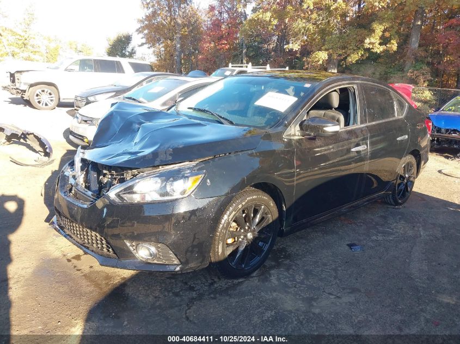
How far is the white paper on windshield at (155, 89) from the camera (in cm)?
781.2
